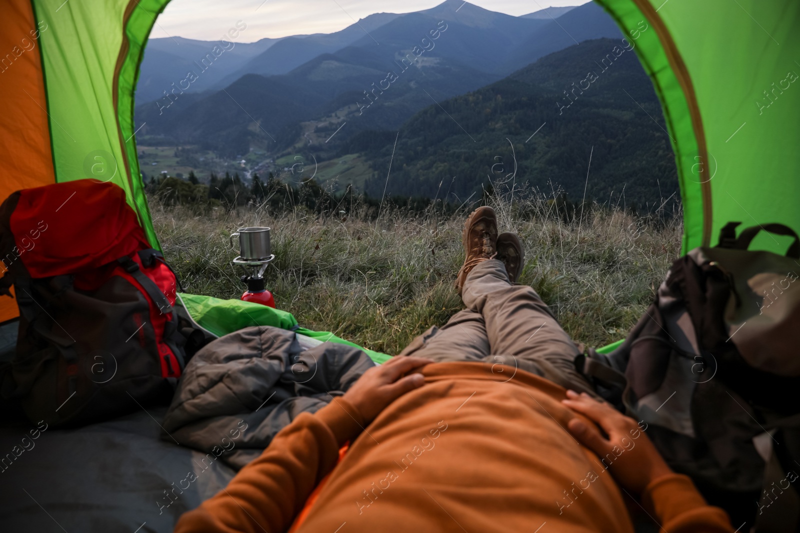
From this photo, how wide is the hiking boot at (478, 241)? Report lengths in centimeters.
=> 11.5cm
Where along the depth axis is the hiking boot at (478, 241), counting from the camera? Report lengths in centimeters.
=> 165.8cm
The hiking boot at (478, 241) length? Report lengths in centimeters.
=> 29.0cm
